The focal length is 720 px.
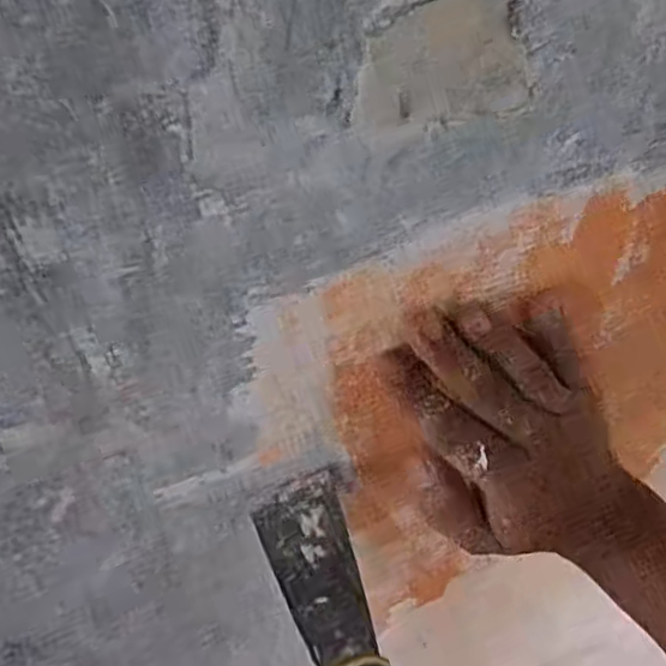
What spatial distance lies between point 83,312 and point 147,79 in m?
0.08

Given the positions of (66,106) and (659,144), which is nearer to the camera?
(66,106)

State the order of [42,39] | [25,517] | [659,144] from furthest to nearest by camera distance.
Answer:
[25,517], [659,144], [42,39]

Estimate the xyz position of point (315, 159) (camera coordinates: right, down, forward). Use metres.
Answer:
(-0.004, -0.055, 0.230)

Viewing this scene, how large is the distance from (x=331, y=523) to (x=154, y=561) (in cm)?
7.7

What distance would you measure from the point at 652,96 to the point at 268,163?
146mm

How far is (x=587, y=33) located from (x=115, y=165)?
0.499 ft

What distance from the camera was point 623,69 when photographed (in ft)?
0.79

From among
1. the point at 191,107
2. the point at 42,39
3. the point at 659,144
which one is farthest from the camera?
the point at 659,144

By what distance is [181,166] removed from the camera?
0.720 feet

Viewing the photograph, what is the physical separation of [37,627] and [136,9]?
275mm

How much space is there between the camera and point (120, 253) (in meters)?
0.23

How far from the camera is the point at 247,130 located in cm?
21.7

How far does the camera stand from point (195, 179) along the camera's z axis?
0.22m

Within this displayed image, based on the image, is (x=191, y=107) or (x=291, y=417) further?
(x=291, y=417)

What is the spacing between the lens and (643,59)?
0.782 feet

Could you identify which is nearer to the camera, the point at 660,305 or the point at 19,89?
the point at 19,89

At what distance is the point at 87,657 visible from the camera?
15.09 inches

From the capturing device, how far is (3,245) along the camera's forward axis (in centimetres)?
22.2

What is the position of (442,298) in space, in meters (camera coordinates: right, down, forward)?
(0.045, -0.014, 0.286)

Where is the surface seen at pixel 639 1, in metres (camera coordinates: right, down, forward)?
(0.102, -0.112, 0.222)

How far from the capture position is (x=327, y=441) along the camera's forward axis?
12.93 inches

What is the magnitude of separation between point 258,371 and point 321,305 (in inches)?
1.39
